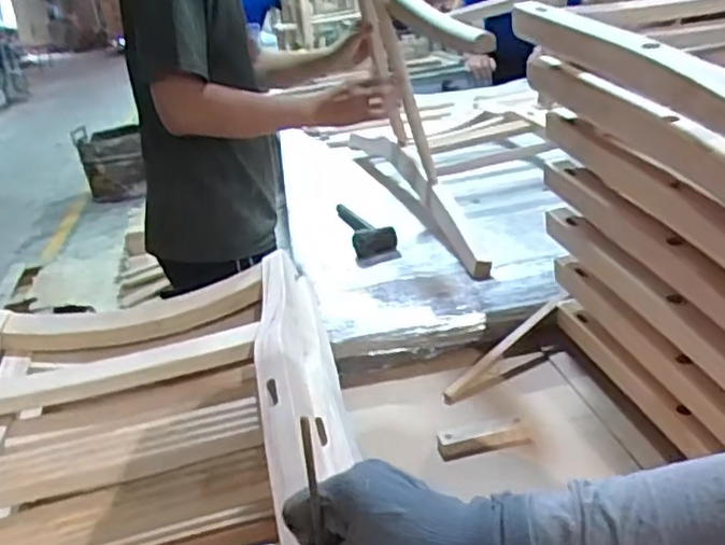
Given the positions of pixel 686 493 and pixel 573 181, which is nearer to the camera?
pixel 686 493

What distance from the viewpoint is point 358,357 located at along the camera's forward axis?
3.551 feet

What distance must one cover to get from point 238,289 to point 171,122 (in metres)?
0.46

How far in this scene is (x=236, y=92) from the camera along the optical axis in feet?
3.92

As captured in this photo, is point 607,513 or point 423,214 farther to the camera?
point 423,214

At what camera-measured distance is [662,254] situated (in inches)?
28.38

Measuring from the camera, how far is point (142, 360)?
2.646 feet

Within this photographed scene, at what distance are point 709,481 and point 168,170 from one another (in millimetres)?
1168

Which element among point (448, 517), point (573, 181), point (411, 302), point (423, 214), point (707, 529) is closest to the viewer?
point (707, 529)

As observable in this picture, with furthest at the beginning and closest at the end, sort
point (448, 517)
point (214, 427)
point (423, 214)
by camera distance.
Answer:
point (423, 214) → point (214, 427) → point (448, 517)

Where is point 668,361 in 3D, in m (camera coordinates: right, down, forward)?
(0.330, 0.096, 0.757)

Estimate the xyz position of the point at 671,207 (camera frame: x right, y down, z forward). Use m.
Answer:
(0.305, -0.064, 0.691)

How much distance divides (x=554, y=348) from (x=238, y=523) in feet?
1.94

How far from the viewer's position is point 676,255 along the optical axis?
697 mm

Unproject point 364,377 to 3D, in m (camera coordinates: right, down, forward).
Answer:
(0.002, 0.161, 1.079)

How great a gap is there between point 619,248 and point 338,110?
596 mm

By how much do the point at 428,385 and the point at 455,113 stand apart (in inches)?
56.40

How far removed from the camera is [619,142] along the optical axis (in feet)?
2.59

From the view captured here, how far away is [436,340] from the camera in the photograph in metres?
1.08

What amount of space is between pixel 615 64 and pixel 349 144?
4.685 feet

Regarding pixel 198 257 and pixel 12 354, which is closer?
pixel 12 354

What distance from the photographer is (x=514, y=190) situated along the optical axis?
5.124 ft

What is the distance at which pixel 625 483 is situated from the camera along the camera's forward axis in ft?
1.13
